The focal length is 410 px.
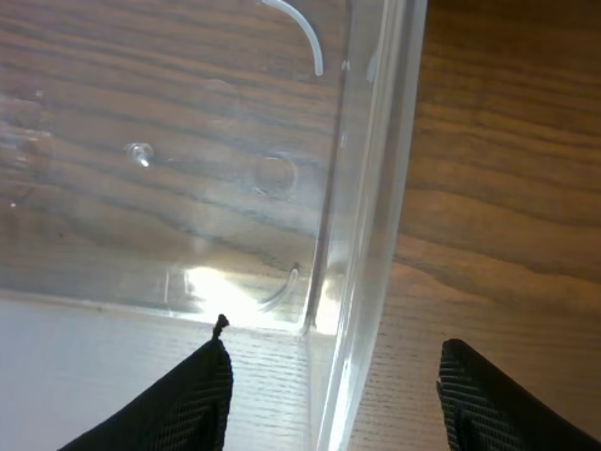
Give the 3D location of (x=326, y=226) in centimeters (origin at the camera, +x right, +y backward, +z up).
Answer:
(1.3, -19.1, 0.0)

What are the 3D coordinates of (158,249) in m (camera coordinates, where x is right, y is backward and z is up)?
(-0.068, -0.203, -0.012)

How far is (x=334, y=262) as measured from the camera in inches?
7.73

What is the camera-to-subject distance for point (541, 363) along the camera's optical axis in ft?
0.67

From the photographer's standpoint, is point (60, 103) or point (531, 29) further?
point (60, 103)

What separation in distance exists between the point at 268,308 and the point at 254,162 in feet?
0.24

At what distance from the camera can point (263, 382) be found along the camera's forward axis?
0.722 feet

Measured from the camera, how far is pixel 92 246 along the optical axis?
20.5 cm

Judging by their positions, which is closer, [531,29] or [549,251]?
[531,29]

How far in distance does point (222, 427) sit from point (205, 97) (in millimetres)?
135

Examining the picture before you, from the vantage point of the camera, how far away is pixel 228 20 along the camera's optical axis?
17.1 cm

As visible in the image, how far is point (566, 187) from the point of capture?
17.7 cm

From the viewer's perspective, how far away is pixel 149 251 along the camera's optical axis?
0.20 meters

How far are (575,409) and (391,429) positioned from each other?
0.10 metres

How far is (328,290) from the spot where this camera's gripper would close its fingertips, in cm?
10.7

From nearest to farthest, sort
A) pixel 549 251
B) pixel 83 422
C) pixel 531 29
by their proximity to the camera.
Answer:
pixel 531 29, pixel 549 251, pixel 83 422

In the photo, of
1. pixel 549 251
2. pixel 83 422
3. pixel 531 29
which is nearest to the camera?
pixel 531 29

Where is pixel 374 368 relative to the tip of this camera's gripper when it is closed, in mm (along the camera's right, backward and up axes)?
(32, -118, -42)

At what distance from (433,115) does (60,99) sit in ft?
0.54

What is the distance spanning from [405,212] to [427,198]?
0.040 feet

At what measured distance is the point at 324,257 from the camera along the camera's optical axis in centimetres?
19.6

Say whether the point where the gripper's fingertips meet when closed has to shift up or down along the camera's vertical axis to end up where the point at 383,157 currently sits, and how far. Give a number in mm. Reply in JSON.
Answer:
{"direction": "up", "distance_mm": 65}

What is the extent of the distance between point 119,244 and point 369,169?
0.411 feet

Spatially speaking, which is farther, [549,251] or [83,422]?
[83,422]

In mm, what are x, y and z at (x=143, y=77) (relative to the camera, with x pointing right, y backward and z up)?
(-67, -180, 64)

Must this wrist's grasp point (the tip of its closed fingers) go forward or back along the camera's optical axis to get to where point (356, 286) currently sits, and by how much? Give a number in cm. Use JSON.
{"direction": "forward", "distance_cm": 10.5}

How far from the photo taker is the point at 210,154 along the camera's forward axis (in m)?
0.19
